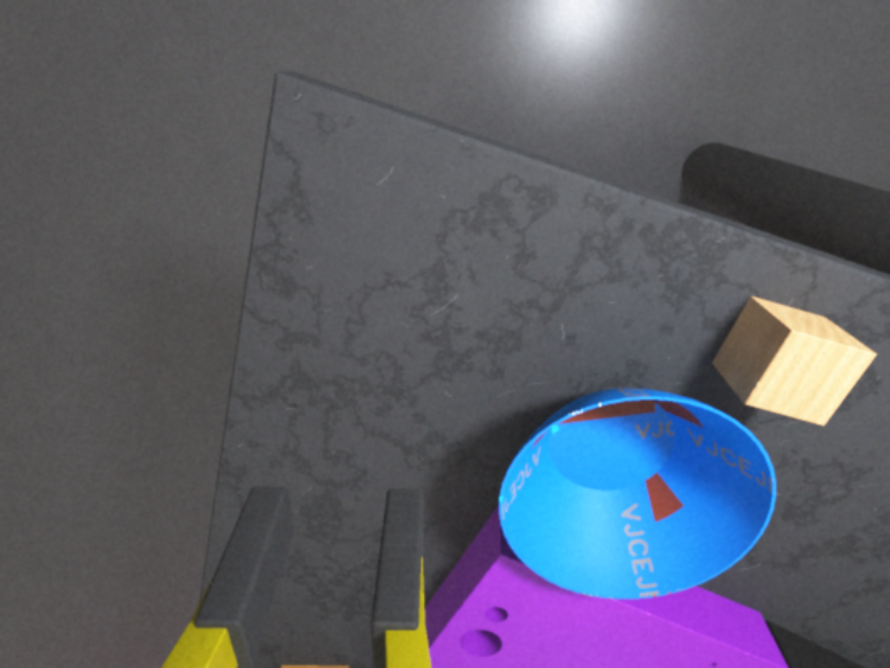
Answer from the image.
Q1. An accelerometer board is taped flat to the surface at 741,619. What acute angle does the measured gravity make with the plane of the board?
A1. around 0 deg

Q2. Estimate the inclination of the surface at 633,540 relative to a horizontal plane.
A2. around 60 deg

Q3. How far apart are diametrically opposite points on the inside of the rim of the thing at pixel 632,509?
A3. around 12.5 centimeters

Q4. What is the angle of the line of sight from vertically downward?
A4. around 27 deg

